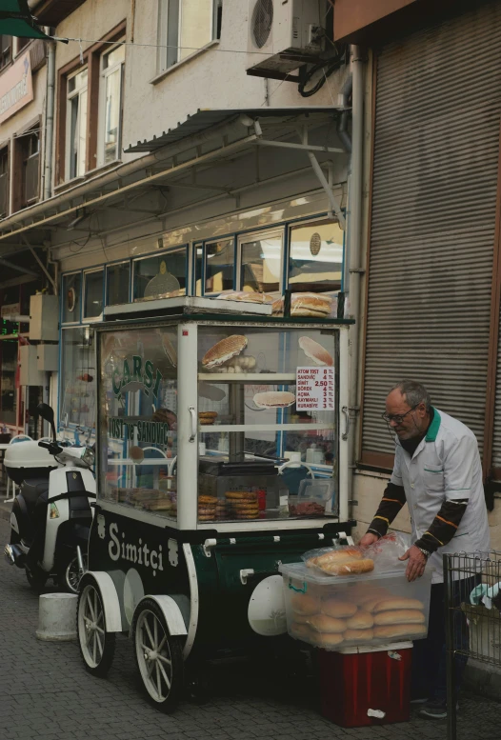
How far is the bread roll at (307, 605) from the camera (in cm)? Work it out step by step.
Opposite edges: (290, 604), (320, 604)
Real size ≈ 15.5 cm
Size in the image = 320 - 290 = 30 px
Focal length ≈ 990 px
Distance from the camera = focal length * real size / size in the image = 990 * 15.5 / 30 = 511.5 cm
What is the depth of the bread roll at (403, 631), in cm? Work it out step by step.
Opposite edges: (373, 632), (426, 630)
Real size ≈ 28.4 cm
Size in the image = sqrt((426 - 373)^2 + (632 - 630)^2) = 53 px
Distance from the camera = focal length * real size / size in the image = 990 * 28.4 / 53 = 530.5 cm
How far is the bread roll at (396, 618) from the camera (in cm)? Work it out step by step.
Opposite edges: (374, 618), (424, 616)
Real size ≈ 26.9 cm
Size in the image = sqrt((424 - 374)^2 + (618 - 616)^2) = 50 px
Distance from the camera = focal length * real size / size in the image = 990 * 26.9 / 50 = 532.6 cm
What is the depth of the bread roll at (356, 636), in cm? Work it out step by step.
Opposite edges: (344, 636), (373, 635)
Real size ≈ 15.3 cm
Size in the image = sqrt((373 - 344)^2 + (636 - 635)^2) = 29 px
Distance from the camera = focal length * real size / size in the image = 990 * 15.3 / 29 = 522.3 cm
